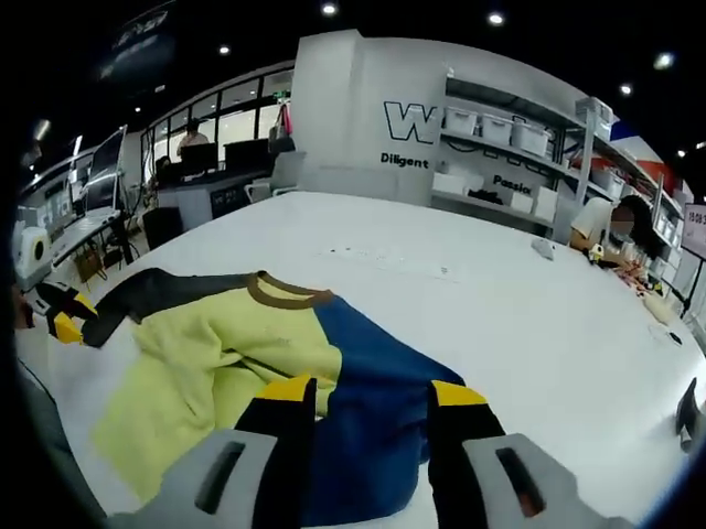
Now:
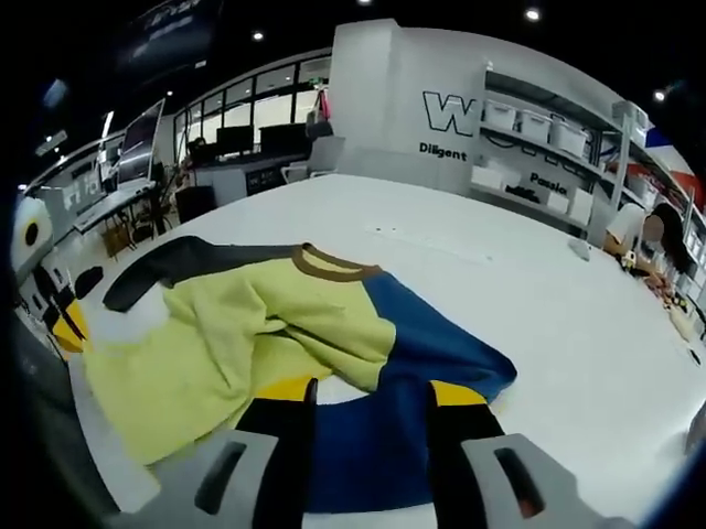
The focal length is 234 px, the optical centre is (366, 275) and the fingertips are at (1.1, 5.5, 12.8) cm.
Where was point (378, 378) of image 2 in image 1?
[328, 404]
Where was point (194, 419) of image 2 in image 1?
[170, 447]
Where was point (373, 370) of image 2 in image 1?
[323, 396]
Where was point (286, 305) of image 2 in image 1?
[238, 339]
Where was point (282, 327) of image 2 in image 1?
[239, 359]
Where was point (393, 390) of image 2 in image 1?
[341, 416]
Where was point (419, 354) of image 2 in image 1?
[367, 378]
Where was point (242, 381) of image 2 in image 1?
[207, 412]
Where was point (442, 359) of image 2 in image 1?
[390, 382]
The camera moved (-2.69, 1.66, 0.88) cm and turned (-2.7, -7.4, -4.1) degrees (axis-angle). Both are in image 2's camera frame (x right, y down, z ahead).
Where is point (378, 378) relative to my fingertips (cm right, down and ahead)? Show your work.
In image 1: (328, 404)
Lens distortion: too large to triangulate
Estimated depth ≈ 17.4 cm
Right of the camera ≈ 1.0 cm
Down from the camera ≈ 8.3 cm
Offset = (right, down, depth) − fingertips = (1.0, 8.3, 17.4) − (1.1, 5.5, 12.8) = (-0.1, 2.8, 4.6) cm
Between the fingers? no
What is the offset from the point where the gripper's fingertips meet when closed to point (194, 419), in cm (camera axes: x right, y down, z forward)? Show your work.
In image 1: (170, 447)
Lens distortion: too large to triangulate
Estimated depth ≈ 11.9 cm
Right of the camera ≈ -13.5 cm
Down from the camera ≈ 11.4 cm
Offset = (right, down, depth) − fingertips = (-13.5, 11.4, 11.9) − (1.1, 5.5, 12.8) = (-14.6, 5.9, -0.9) cm
Between the fingers? no
